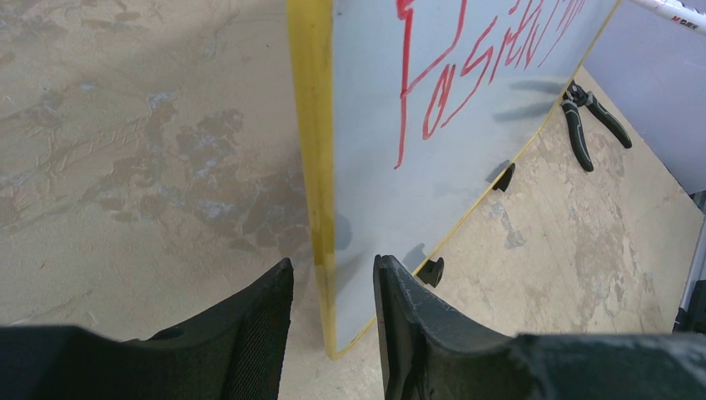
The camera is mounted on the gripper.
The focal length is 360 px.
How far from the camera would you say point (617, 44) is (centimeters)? I'd estimate 56.3 centimetres.
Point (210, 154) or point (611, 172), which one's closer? That's point (210, 154).
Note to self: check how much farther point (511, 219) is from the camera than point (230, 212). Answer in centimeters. My estimate is 11.8 centimetres.
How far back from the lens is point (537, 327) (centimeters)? It's about 36.7 centimetres away.
